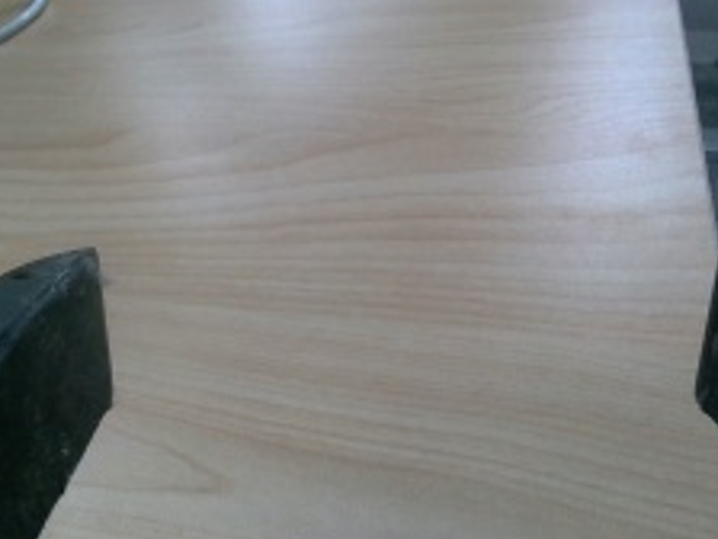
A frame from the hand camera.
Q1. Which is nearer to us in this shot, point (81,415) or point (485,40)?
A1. Point (81,415).

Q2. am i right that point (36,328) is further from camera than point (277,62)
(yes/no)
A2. No.

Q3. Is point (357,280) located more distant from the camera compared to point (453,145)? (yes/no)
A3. No.

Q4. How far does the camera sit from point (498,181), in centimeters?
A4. 21.2 centimetres.

